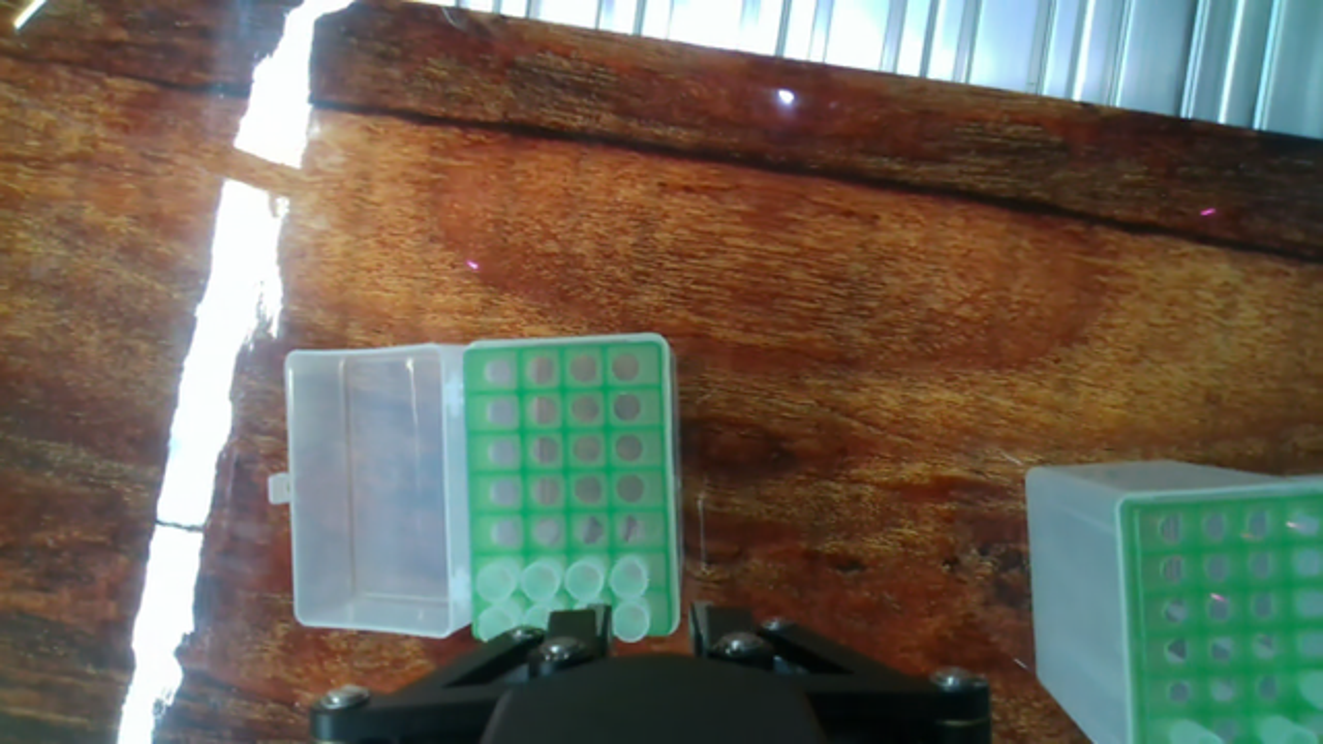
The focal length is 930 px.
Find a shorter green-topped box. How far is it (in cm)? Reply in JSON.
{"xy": [567, 395], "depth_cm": 38.6}
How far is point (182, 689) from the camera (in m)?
0.530
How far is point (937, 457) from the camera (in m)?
0.516
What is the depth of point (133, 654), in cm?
53.0
